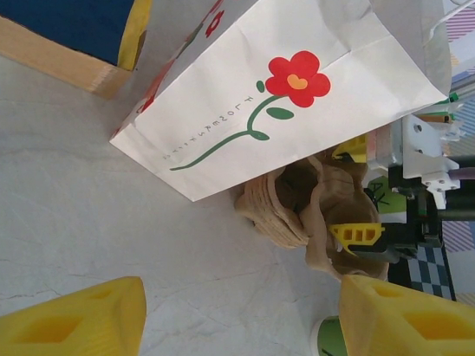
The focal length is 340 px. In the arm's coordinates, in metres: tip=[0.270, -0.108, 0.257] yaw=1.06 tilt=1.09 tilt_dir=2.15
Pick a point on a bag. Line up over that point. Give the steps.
Bag: pixel (296, 68)
Going straight down, the gripper lands at: (28, 317)
Offset right in the picture ≈ 0.067 m
Offset up in the picture ≈ 0.135 m
Picture right, in the arm's axes = (cos(yaw), sin(yaw)) = (cos(1.06), sin(1.06)) = (0.489, 0.872)
Picture up, in the arm's axes = (-sin(yaw), cos(yaw)) = (-0.872, 0.489)
Move = offset right * picture right + offset up * picture up = 0.067 * (0.489, 0.872) + 0.135 * (-0.872, 0.489) = (-0.085, 0.124) m
Goal = tip + move = (0.270, -0.108) + (-0.085, 0.124) = (0.185, 0.016) m
Length of the move = sqrt((-0.085)^2 + 0.124^2) = 0.150 m
Lined up before the move (within 0.02 m)? 0.150 >= 0.02, so no
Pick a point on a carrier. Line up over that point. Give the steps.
Carrier: pixel (309, 207)
Going straight down, the gripper lands at: (28, 317)
Offset right in the picture ≈ 0.198 m
Offset up in the picture ≈ 0.101 m
Picture right, in the arm's axes = (cos(yaw), sin(yaw)) = (cos(1.06), sin(1.06)) = (0.489, 0.872)
Picture up, in the arm's axes = (-sin(yaw), cos(yaw)) = (-0.872, 0.489)
Move = offset right * picture right + offset up * picture up = 0.198 * (0.489, 0.872) + 0.101 * (-0.872, 0.489) = (0.009, 0.222) m
Goal = tip + move = (0.270, -0.108) + (0.009, 0.222) = (0.279, 0.114) m
Length of the move = sqrt(0.009^2 + 0.222^2) = 0.222 m
Lined up before the move (within 0.02 m)? 0.222 >= 0.02, so no
